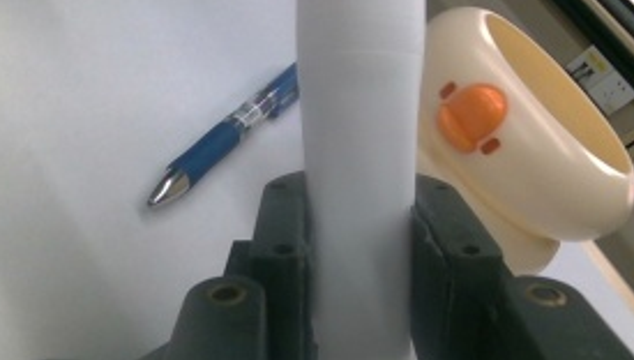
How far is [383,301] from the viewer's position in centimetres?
9.1

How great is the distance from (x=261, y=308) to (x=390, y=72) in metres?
0.045

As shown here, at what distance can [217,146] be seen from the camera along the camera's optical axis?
0.191 metres

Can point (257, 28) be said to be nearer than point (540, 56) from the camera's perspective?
No

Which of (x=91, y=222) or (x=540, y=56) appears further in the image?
(x=540, y=56)

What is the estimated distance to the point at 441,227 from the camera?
8.4cm

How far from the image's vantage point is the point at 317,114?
89mm

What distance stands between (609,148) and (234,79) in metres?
0.166

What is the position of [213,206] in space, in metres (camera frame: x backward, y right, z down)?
(-0.185, -0.038, 0.010)

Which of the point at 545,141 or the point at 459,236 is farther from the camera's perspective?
the point at 545,141

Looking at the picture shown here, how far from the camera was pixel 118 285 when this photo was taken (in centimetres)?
14.5

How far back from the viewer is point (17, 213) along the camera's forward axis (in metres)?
0.139

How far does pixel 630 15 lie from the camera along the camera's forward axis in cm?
149.3

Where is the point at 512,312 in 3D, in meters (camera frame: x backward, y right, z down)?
(-0.067, 0.026, 0.018)

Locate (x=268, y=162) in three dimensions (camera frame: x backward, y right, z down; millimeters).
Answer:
(-219, -21, -8)

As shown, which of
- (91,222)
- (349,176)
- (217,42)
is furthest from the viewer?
(217,42)

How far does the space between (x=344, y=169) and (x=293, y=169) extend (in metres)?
0.141

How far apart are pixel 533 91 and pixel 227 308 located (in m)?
0.197

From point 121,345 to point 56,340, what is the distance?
1.6cm

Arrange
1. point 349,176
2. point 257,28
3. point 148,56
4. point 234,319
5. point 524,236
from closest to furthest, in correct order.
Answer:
point 234,319 < point 349,176 < point 524,236 < point 148,56 < point 257,28

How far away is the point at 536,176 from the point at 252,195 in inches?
4.11

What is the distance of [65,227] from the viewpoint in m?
0.145

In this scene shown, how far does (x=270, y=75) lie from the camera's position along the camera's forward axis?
26.3cm
